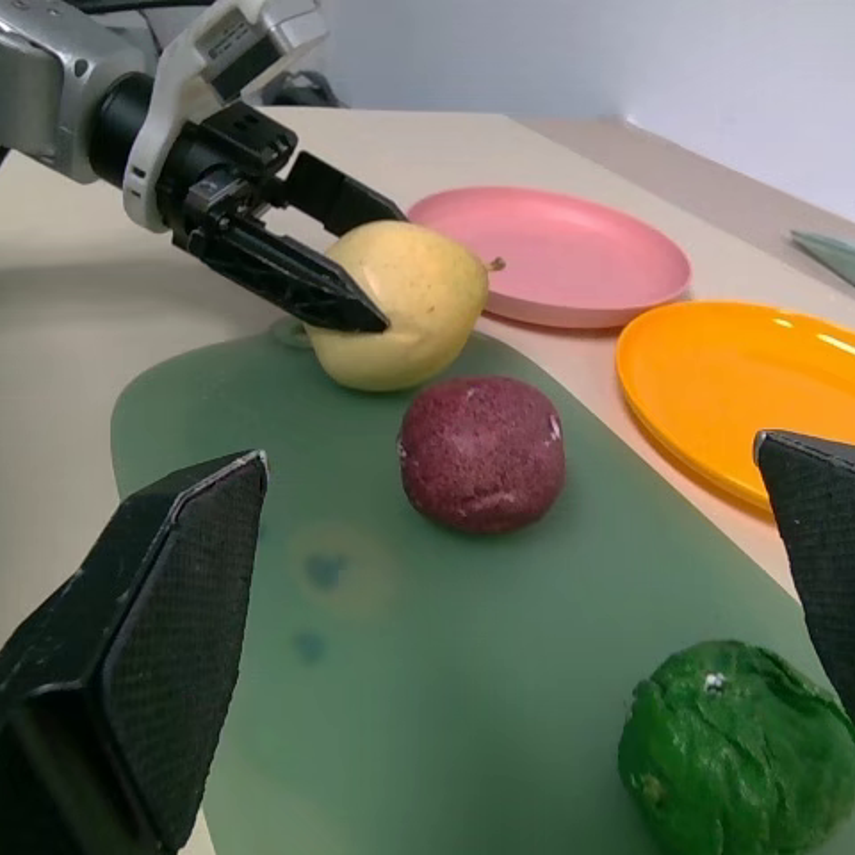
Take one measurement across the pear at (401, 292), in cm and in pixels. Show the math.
Real size ~ 7.3 cm
Edge pixels: (376, 391), (418, 227)
Size in the image = sqrt((418 - 376)**2 + (391 - 227)**2) = 169 px
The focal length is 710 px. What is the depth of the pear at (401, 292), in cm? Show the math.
Distance from the camera = focal length * real size / size in the image = 710 * 7.3 / 169 = 30.7 cm
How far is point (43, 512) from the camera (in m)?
0.250
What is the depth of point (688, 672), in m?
0.178
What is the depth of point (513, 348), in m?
0.387
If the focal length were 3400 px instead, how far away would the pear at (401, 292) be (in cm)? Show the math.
Distance from the camera = focal length * real size / size in the image = 3400 * 7.3 / 169 = 146.9 cm
